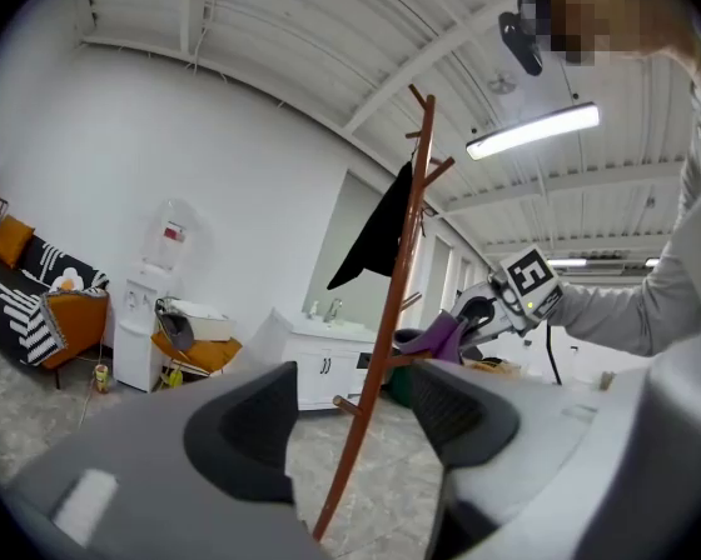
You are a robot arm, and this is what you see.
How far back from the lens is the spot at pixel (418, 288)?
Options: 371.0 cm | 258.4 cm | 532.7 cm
258.4 cm
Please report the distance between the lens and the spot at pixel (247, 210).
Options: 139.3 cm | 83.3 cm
139.3 cm
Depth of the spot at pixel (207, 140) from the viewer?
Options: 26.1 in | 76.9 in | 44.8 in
44.8 in
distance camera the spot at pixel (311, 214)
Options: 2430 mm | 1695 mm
1695 mm
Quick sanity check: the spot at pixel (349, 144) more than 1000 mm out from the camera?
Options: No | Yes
Yes
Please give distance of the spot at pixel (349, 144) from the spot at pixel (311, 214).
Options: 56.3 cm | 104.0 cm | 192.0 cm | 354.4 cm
104.0 cm
